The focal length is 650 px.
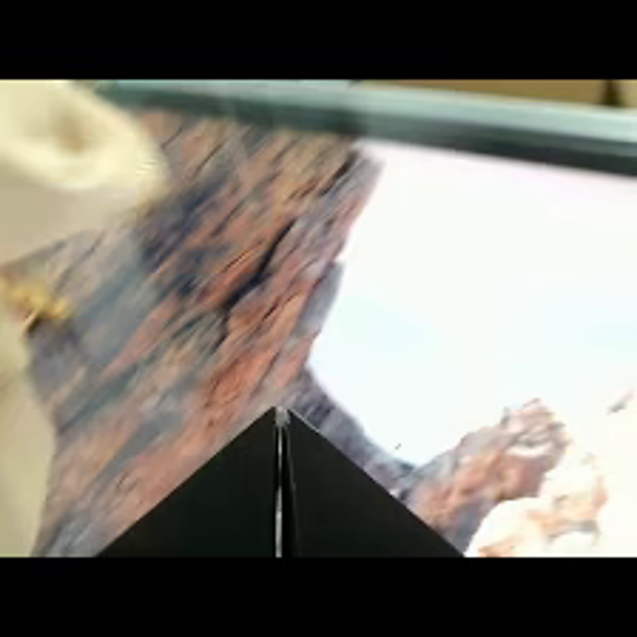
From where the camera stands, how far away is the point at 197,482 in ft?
0.577
